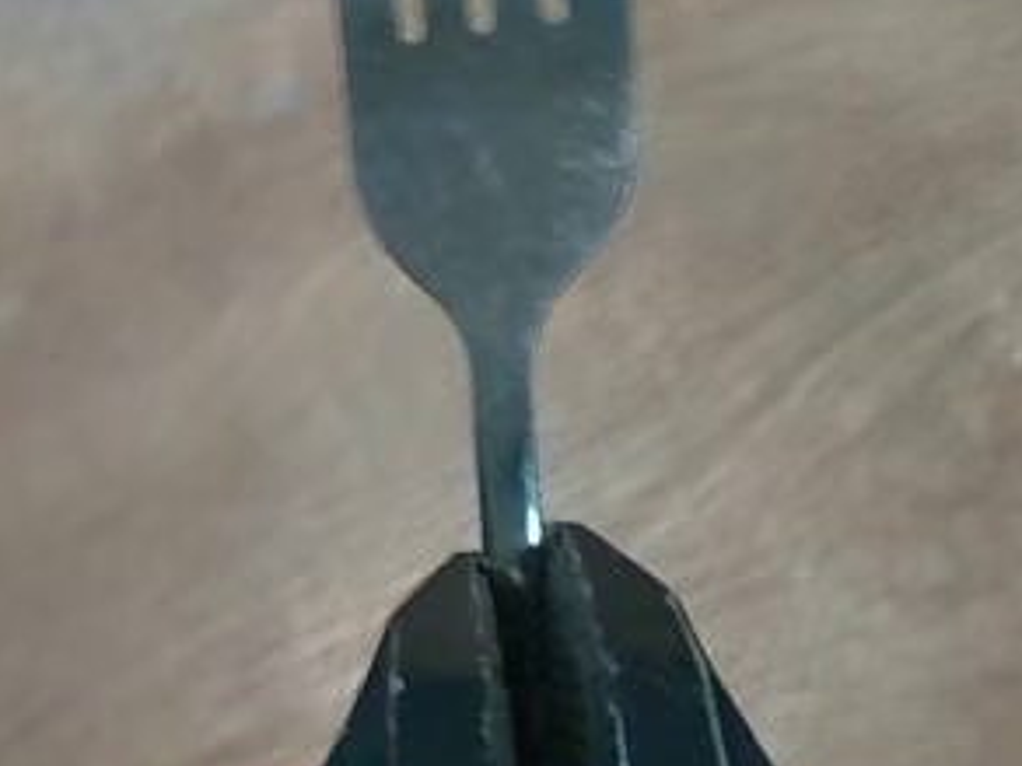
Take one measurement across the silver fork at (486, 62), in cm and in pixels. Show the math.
True size ≈ 2.3 cm
Opposite edges: (344, 75), (626, 51)
Size in pixels = √((626 − 344)² + (75 − 51)²) = 283 px
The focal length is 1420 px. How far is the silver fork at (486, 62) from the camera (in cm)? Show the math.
Depth = focal length × true size ÷ size in pixels = 1420 × 2.3 ÷ 283 = 11.5 cm
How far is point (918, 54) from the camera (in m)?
0.25
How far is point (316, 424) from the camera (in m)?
0.22
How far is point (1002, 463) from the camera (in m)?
0.21
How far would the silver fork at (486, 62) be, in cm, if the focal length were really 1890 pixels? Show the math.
Depth = focal length × true size ÷ size in pixels = 1890 × 2.3 ÷ 283 = 15.4 cm
